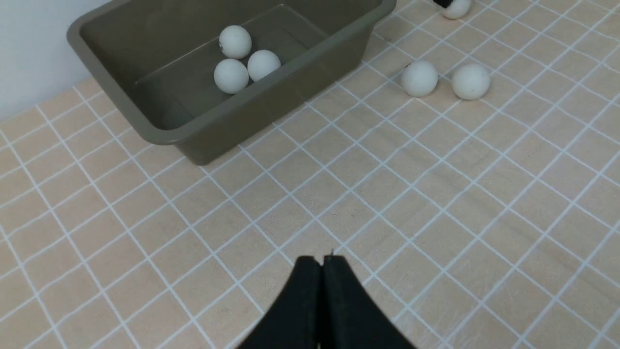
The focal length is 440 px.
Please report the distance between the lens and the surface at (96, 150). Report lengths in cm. 49 cm
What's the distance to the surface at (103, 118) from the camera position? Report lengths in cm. 52 cm
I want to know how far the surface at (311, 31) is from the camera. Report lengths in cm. 58 cm
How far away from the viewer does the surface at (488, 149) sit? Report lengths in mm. 461 mm
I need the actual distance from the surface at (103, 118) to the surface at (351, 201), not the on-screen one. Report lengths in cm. 31 cm
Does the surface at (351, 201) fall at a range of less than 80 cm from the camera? yes
